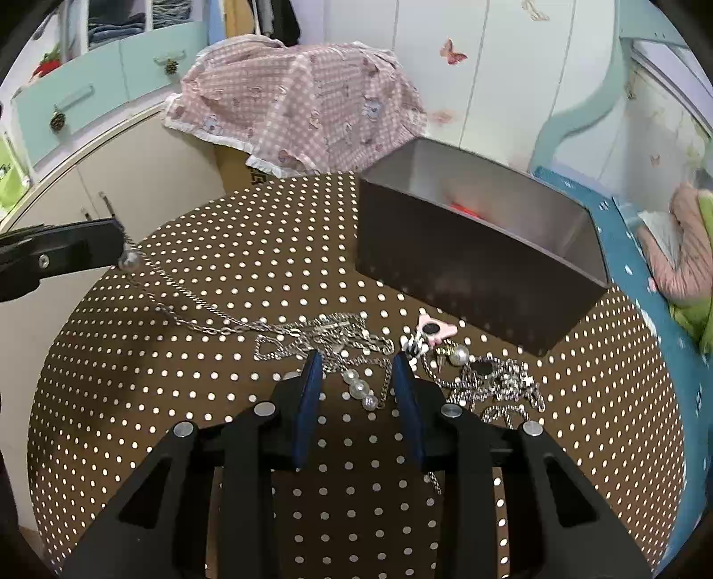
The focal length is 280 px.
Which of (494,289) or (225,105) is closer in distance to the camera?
(494,289)

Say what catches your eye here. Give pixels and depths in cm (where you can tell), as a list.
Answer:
- dark metal-lined box (473, 263): 12.8 cm
- brown dotted table (200, 386): 12.5 cm
- pink charm (435, 331): 14.5 cm
- pearl strand (359, 390)

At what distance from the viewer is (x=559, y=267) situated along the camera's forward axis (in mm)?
100

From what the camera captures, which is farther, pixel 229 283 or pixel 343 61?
pixel 343 61

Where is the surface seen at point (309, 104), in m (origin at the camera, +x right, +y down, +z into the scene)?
(-0.114, -0.457, 0.562)

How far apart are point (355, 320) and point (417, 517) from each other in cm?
11.1

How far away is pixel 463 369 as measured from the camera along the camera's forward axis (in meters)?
0.136

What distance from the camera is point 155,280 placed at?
171 millimetres

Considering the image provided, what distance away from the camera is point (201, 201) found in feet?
2.847

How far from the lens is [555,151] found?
3.122ft

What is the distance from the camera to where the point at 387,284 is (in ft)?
0.568

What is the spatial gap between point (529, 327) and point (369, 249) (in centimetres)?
10.4

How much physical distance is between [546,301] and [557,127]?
1367mm

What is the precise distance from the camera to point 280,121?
56.3 cm

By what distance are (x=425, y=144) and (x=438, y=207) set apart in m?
0.095

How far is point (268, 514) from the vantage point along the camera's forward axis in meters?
0.044

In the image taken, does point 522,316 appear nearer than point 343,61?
Yes

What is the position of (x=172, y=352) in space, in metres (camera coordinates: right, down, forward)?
(-0.110, 0.038, 0.136)
